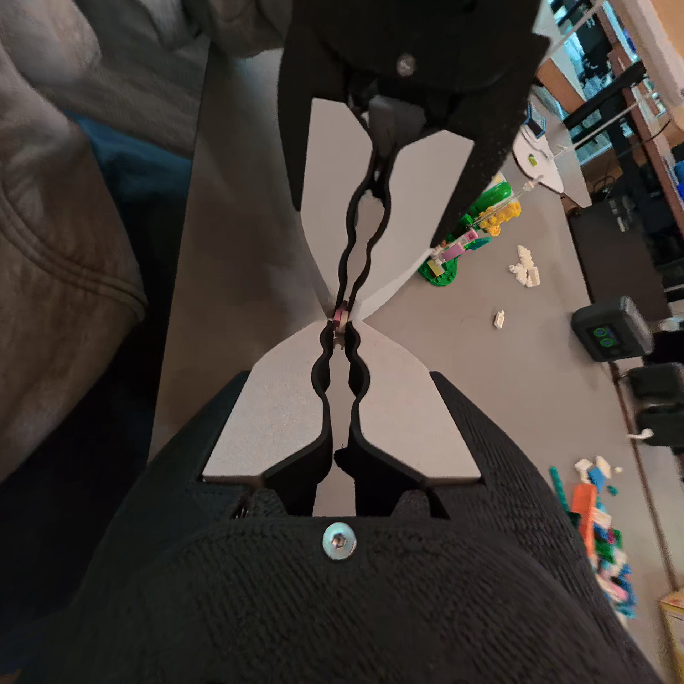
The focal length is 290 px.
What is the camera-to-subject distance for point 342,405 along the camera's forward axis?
18.2cm

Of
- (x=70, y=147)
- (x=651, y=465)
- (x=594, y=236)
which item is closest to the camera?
(x=70, y=147)

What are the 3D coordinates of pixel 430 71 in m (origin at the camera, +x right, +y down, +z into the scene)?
(0.030, -0.093, 0.098)

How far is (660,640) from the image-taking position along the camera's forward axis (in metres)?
0.314

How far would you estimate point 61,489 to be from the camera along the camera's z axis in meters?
0.186

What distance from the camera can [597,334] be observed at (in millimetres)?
386

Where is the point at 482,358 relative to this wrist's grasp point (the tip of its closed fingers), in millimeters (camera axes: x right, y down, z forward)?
(134, 24, 129)

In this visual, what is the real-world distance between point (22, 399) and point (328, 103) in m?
0.203

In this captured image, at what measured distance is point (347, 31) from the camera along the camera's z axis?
0.097 m

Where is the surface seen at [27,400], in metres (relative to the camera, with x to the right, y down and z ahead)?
(-0.168, 0.031, 0.153)

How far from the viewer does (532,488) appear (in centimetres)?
6.2

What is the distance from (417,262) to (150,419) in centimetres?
23.7

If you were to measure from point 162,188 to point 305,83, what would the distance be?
238mm

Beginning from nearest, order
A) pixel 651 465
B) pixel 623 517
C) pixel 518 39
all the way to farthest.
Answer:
pixel 518 39 → pixel 623 517 → pixel 651 465

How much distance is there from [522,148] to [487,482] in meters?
0.601

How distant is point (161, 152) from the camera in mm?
299

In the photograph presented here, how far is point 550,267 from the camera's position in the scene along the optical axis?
16.58 inches

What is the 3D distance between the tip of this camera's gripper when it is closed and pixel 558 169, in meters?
0.683

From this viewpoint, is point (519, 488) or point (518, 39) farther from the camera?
point (518, 39)

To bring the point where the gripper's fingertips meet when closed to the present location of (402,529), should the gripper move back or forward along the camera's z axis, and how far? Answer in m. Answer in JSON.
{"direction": "back", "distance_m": 0.093}

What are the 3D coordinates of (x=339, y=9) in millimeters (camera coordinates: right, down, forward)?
(-1, -110, 95)

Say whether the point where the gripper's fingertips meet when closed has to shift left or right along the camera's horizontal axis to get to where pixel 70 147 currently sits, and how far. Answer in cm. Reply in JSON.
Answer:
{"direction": "left", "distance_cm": 13.9}

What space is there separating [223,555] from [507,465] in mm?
61

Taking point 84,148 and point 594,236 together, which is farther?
point 594,236

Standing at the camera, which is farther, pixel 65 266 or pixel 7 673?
pixel 7 673

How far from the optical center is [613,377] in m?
0.438

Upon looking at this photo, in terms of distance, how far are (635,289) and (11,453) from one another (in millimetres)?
803
